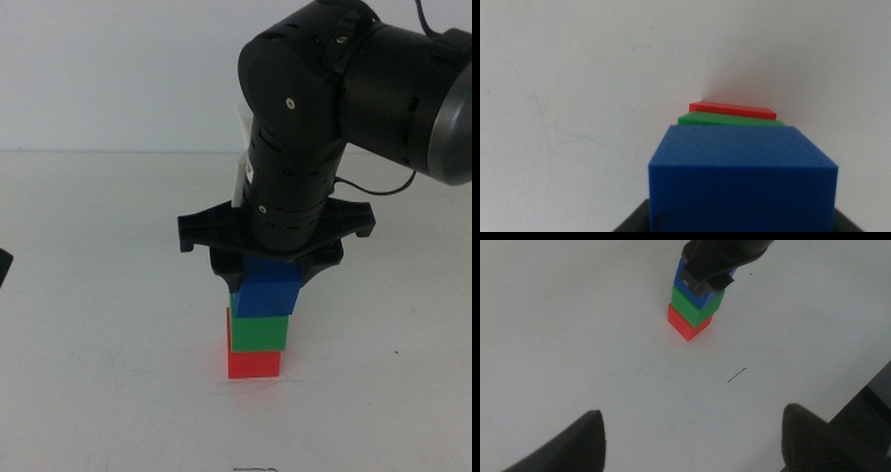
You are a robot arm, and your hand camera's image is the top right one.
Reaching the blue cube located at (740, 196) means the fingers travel 0 mm right, 28 mm up and 26 mm back.
